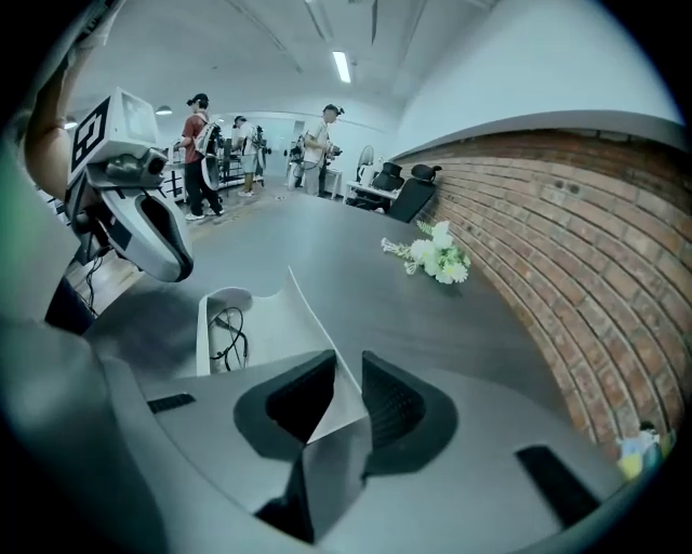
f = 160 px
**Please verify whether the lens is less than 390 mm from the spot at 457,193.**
No.

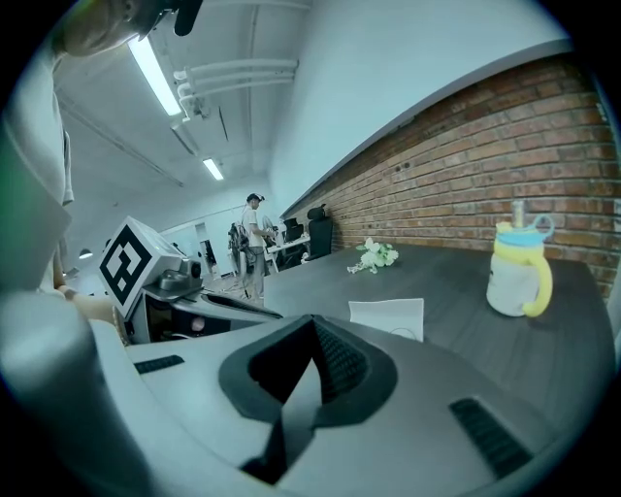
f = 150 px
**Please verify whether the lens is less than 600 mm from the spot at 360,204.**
No.

